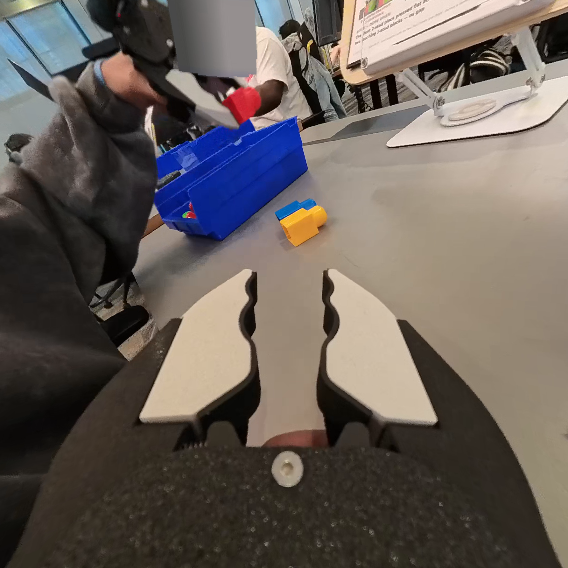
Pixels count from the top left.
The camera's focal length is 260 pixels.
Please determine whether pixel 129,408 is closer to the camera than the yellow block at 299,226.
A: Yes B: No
A
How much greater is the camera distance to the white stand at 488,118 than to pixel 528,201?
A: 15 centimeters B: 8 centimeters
A
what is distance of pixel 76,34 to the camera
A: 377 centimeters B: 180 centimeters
A
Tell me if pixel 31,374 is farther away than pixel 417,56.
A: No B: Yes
A
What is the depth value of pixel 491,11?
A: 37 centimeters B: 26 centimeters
B
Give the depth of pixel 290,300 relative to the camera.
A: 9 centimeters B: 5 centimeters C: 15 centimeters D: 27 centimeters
D
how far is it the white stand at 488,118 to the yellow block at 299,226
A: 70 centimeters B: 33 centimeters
B
